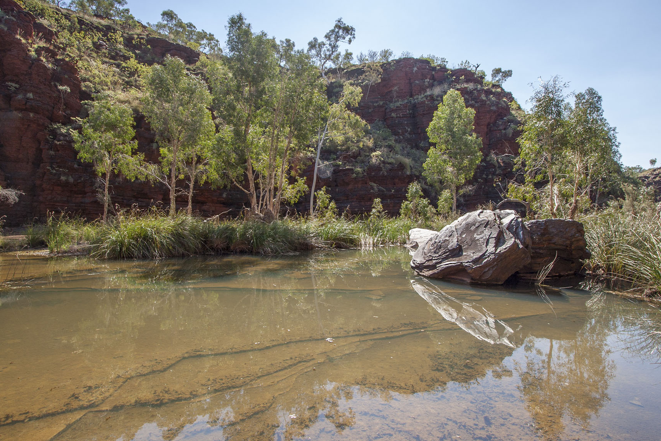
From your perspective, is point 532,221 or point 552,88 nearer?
point 532,221

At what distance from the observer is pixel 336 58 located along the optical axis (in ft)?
144

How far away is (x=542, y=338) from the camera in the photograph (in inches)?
129

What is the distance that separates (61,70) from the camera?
67.8 ft

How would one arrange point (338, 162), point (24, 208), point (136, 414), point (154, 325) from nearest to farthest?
point (136, 414) → point (154, 325) → point (24, 208) → point (338, 162)

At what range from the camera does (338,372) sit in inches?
97.9

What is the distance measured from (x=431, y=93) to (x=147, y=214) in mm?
32565

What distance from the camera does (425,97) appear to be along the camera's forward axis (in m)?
36.1

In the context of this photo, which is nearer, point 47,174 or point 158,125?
point 158,125

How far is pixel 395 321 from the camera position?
12.3ft

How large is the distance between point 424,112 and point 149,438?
122ft

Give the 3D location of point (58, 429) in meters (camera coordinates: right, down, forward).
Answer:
(-1.40, 1.07, 1.74)

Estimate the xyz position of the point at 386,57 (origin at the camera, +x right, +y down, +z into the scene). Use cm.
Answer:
(802, -2324, 4843)

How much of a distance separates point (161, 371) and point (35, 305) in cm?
300

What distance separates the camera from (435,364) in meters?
2.63

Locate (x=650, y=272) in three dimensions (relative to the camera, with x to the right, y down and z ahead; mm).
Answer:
(4694, 757, 5092)

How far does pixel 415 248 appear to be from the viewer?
11711mm

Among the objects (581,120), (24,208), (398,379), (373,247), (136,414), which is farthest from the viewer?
(24,208)

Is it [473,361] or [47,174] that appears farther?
[47,174]

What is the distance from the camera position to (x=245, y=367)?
2.51 m

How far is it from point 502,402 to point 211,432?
5.54ft

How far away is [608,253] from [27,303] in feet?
31.0

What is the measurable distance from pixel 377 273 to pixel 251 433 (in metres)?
5.52
